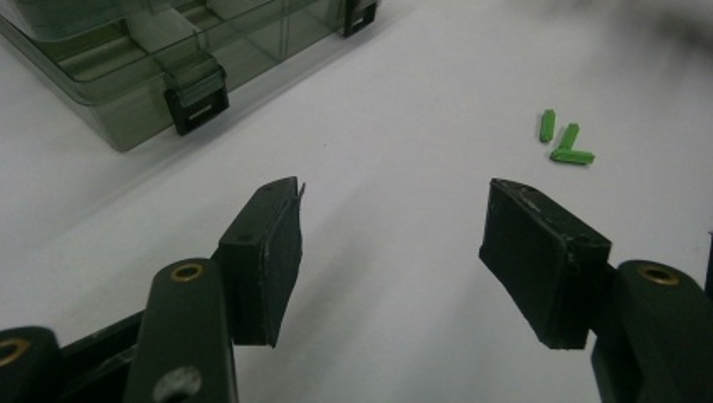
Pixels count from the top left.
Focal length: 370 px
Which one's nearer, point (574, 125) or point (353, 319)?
Point (353, 319), it seems.
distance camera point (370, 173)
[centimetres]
17.7 centimetres or so.
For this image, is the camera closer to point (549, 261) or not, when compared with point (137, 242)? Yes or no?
Yes
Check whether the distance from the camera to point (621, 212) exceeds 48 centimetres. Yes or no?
No
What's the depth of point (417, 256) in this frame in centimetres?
Around 16.0 centimetres.
